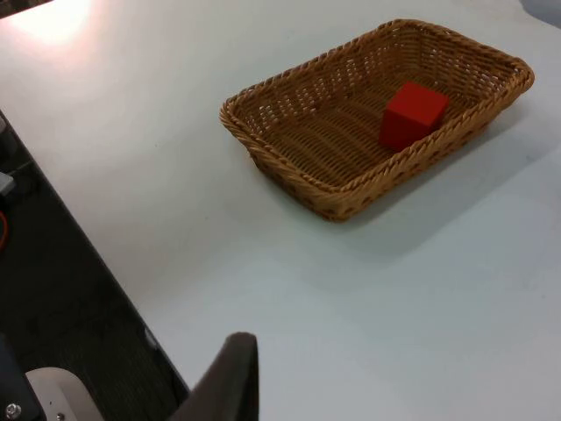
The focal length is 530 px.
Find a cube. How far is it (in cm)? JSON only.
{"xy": [414, 113], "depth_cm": 52.1}
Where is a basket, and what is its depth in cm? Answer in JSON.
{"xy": [307, 123], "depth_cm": 60.5}
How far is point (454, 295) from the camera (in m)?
0.454
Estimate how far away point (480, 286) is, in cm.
45.9
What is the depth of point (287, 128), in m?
0.599
